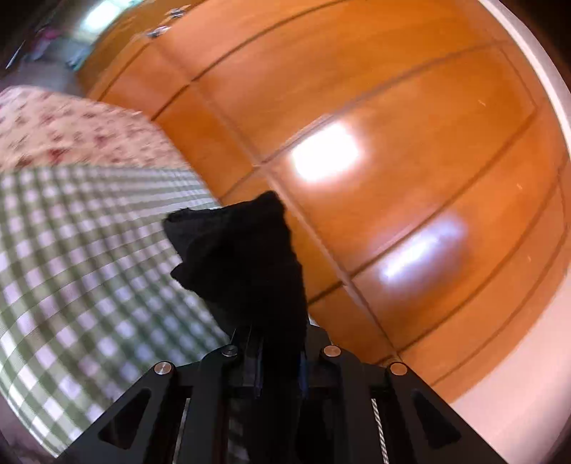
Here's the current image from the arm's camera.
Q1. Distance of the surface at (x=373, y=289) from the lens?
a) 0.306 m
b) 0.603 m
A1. b)

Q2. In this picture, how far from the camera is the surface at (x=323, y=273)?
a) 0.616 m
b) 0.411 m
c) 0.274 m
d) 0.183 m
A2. a)

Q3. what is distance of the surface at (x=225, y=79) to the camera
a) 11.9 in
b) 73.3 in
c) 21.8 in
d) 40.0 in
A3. c)

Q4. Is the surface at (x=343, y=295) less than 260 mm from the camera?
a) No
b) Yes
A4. a)

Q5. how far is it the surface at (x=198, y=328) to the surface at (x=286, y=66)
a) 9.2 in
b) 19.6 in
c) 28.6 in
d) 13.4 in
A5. c)

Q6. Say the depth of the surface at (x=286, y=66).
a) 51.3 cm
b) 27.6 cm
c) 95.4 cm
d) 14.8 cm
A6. a)

